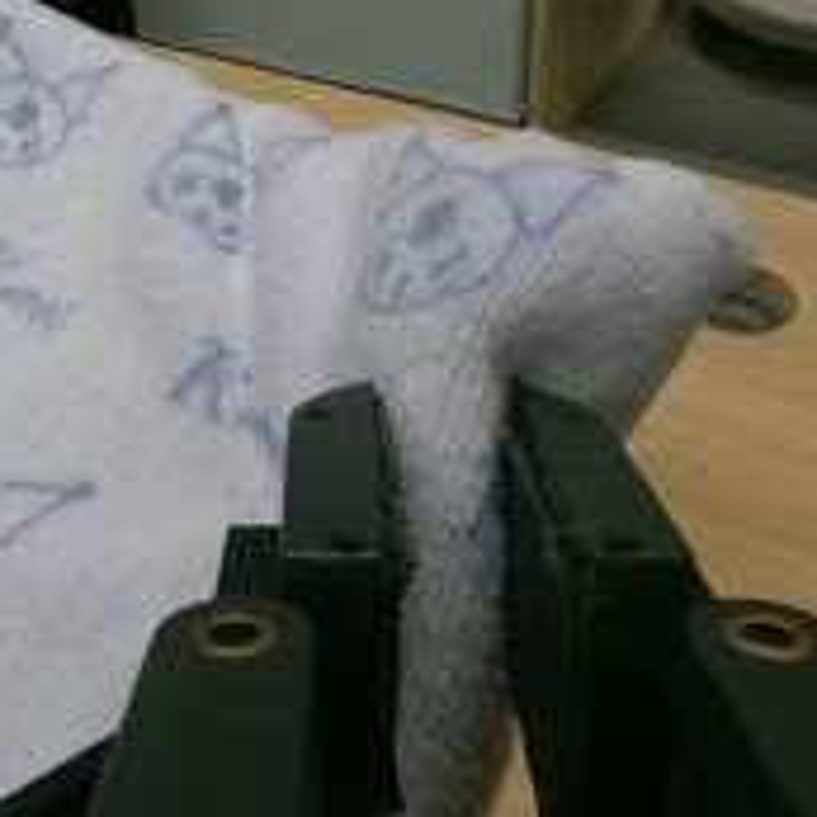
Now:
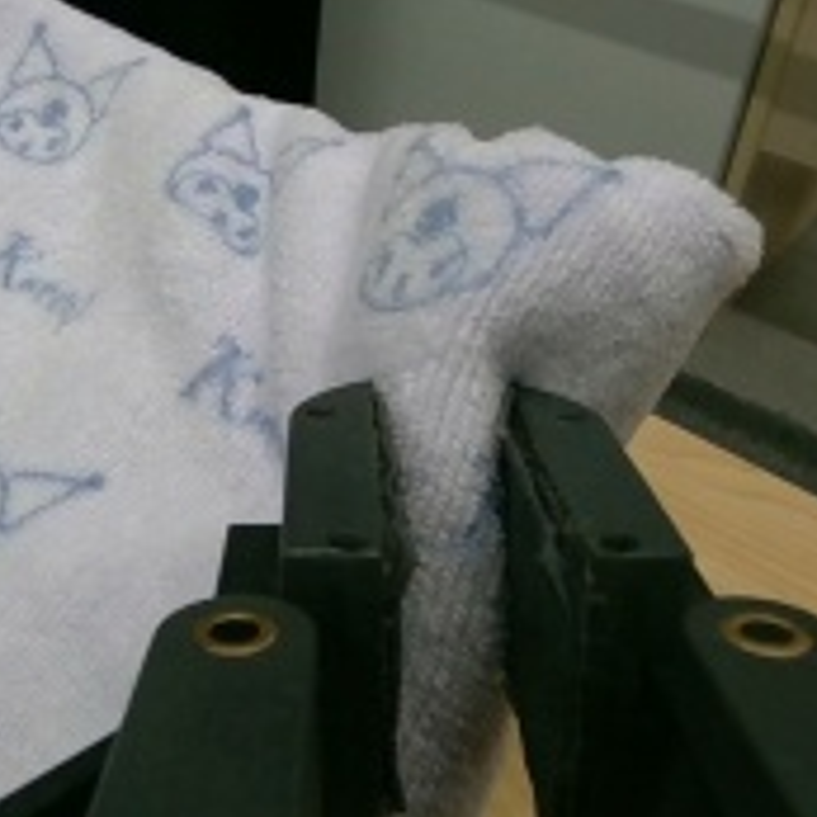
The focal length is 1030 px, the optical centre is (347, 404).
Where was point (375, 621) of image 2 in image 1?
on the gripper
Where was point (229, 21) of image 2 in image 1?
out of view
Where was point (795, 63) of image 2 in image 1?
out of view
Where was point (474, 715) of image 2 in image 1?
on the gripper
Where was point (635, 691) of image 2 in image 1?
on the gripper
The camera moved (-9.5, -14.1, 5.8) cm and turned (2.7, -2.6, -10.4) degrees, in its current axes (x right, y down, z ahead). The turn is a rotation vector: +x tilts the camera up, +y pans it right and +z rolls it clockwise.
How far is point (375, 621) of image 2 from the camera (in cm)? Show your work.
Match in image 1: it moves with the camera, so can't triangulate
Depth ~ 7.5 cm
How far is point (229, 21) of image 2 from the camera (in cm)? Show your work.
Match in image 1: out of view, so can't triangulate
Depth ~ 133.0 cm
